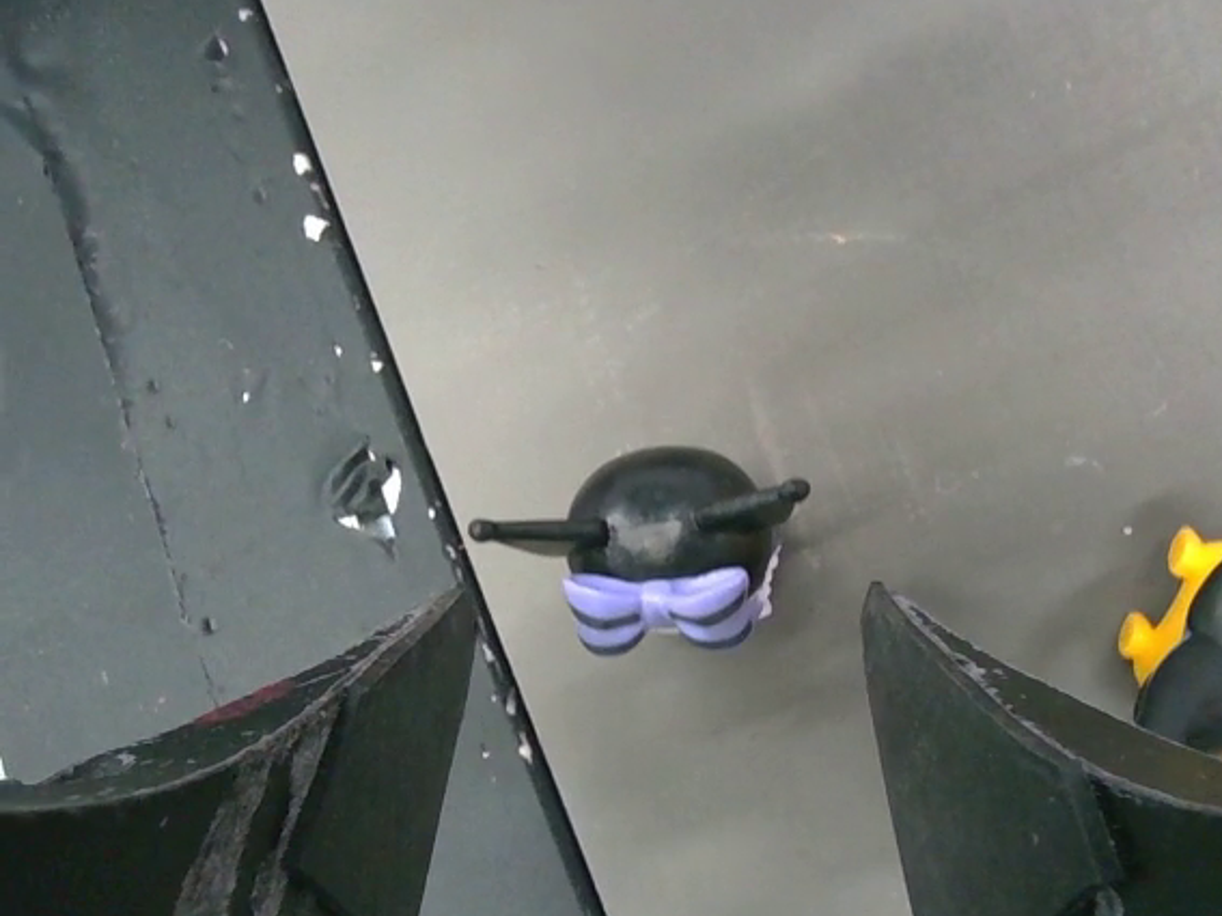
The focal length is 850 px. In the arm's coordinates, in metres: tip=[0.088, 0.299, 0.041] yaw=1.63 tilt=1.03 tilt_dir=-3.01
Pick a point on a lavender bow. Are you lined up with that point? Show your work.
Lavender bow: pixel (712, 606)
Going straight down, the gripper lands at: (668, 608)
Offset right in the image ≈ 0.010 m
Offset up in the image ≈ 0.000 m
Image right, in the arm's axes = (cos(yaw), sin(yaw)) = (cos(1.63), sin(1.63)) = (-0.059, 0.998)
Image up, in the arm's axes = (-sin(yaw), cos(yaw)) = (-0.998, -0.059)
Move = offset right * image right + offset up * image up = 0.010 * (-0.059, 0.998) + 0.000 * (-0.998, -0.059) = (-0.001, 0.010) m
New position = tip + move = (0.088, 0.299) + (-0.001, 0.010) = (0.087, 0.309) m
Length of the move = sqrt((-0.001)^2 + 0.010^2) = 0.010 m
Lined up (within 0.02 m)? 0.010 < 0.02, so yes
